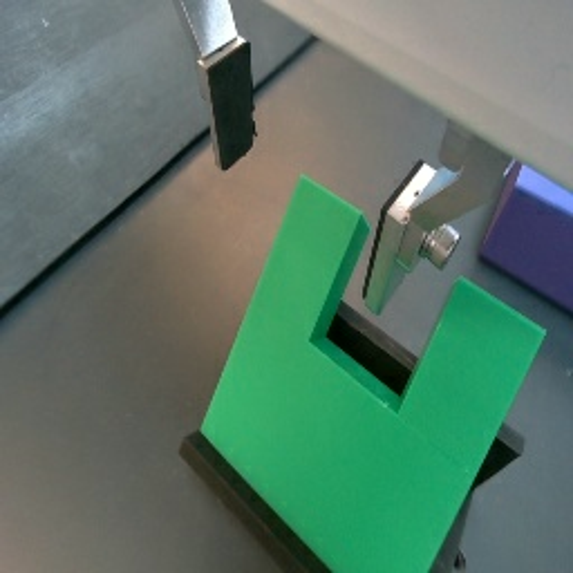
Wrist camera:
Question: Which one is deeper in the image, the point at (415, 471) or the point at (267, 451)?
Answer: the point at (267, 451)

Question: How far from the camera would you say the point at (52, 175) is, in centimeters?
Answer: 23.8 centimeters

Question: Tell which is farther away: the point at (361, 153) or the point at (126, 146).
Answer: the point at (361, 153)

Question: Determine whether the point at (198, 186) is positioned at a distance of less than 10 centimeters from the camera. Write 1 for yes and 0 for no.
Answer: 0

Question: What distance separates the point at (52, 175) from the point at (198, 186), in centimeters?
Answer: 10.1 centimeters

